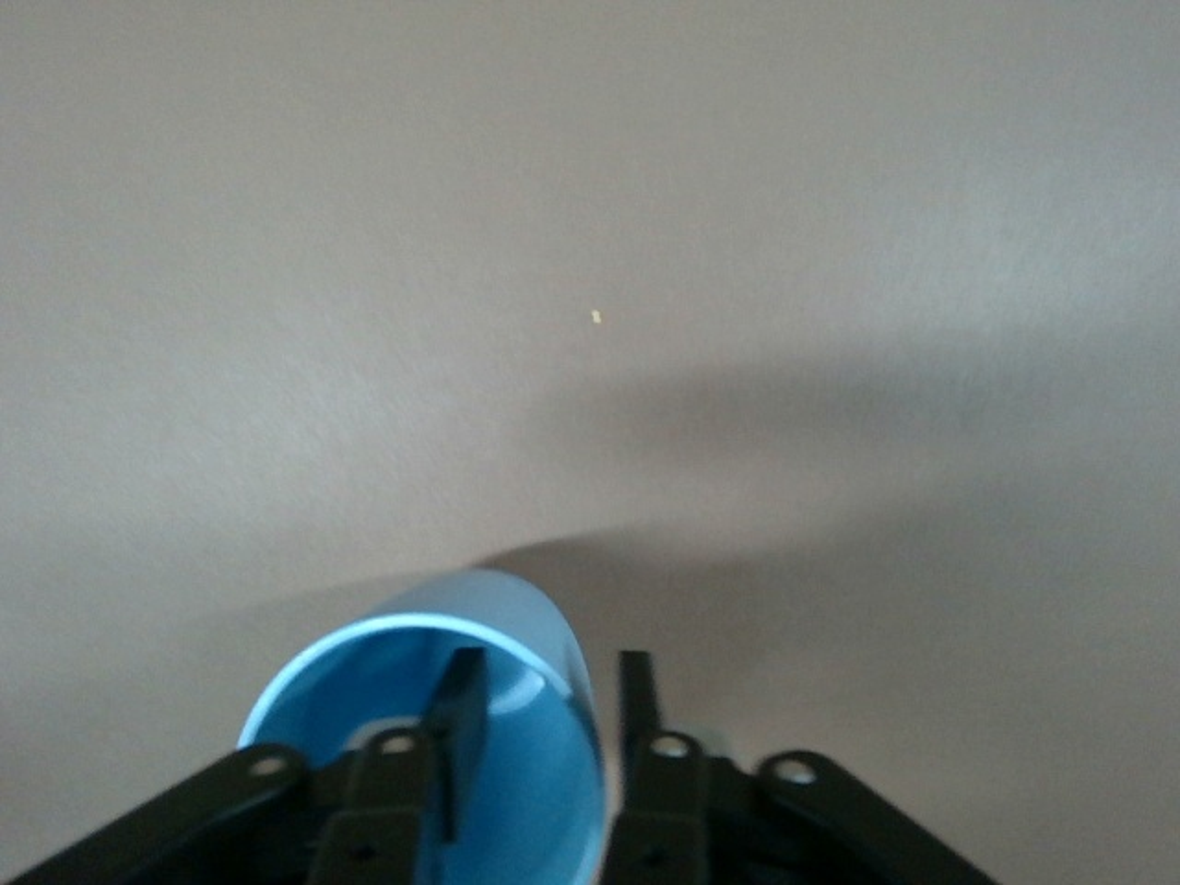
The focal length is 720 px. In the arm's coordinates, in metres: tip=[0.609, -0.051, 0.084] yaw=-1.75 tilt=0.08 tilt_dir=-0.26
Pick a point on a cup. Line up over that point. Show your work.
Cup: at (528, 638)
Spot straight below the gripper: (563, 636)
Offset right in the image ~ -0.004 m
Offset up in the image ~ 0.022 m
Image right, in the arm's axes = (cos(yaw), sin(yaw)) = (cos(-1.75), sin(-1.75)) = (-0.178, -0.984)
Image up, in the arm's axes = (-sin(yaw), cos(yaw)) = (0.984, -0.178)
Move = offset right * image right + offset up * image up = -0.004 * (-0.178, -0.984) + 0.022 * (0.984, -0.178) = (0.022, 0.000) m
Target = tip + move = (0.609, -0.051) + (0.022, 0.000) = (0.631, -0.051) m
Distance to move = sqrt(0.022**2 + 0.000**2) = 0.022 m
Lined up to begin with (within 0.02 m)? 0.022 >= 0.02, so no
